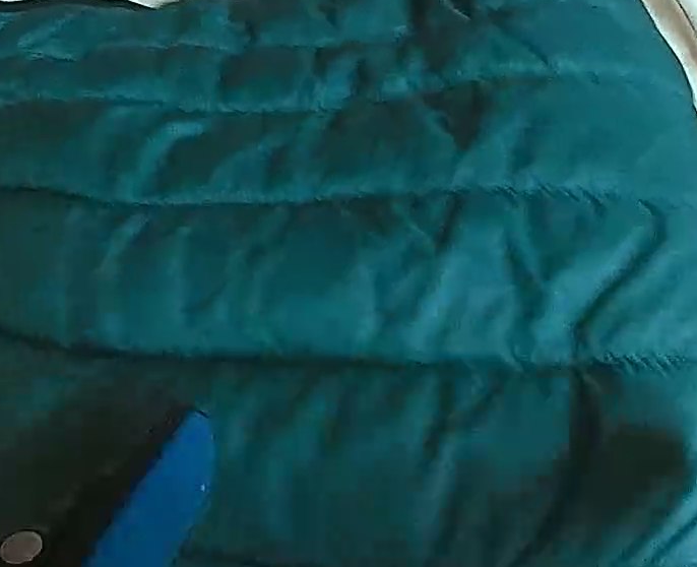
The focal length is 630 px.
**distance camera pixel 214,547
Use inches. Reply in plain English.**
The distance between the lens and pixel 214,547 is 4.7 inches.

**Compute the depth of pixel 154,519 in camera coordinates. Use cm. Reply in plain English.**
The z-distance from the camera to pixel 154,519 is 9.0 centimeters.

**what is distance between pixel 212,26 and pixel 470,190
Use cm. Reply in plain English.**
The distance of pixel 212,26 from pixel 470,190 is about 12.7 centimeters.

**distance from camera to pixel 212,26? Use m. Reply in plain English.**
Seen from the camera, pixel 212,26 lies at a depth of 0.213 meters.

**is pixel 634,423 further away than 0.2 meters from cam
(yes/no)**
No

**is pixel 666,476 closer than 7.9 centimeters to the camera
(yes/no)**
No

